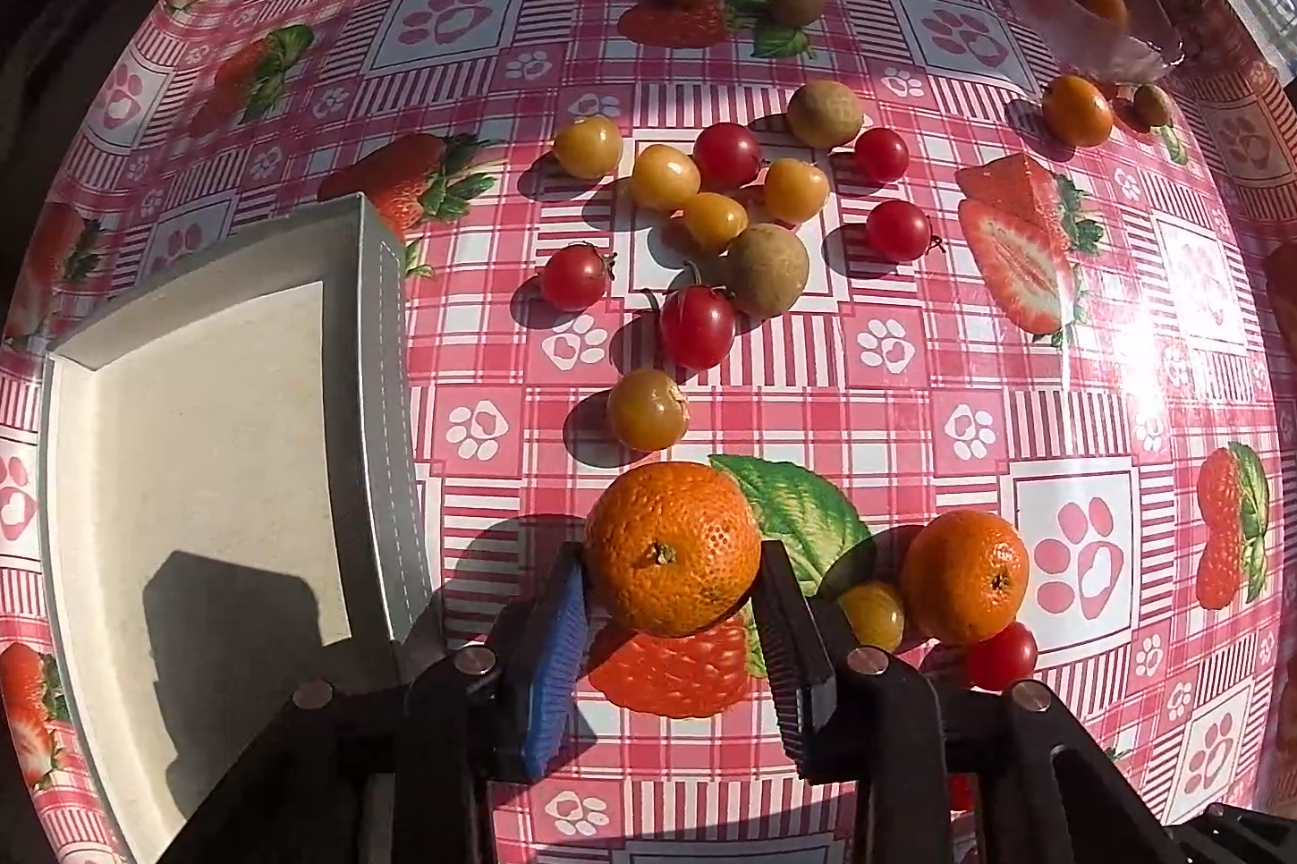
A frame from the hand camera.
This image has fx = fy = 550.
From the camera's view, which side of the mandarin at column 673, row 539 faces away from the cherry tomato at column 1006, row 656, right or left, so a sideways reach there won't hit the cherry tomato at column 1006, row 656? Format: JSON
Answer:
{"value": "left"}
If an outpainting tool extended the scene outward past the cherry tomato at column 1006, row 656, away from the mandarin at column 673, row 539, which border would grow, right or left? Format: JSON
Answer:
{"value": "right"}
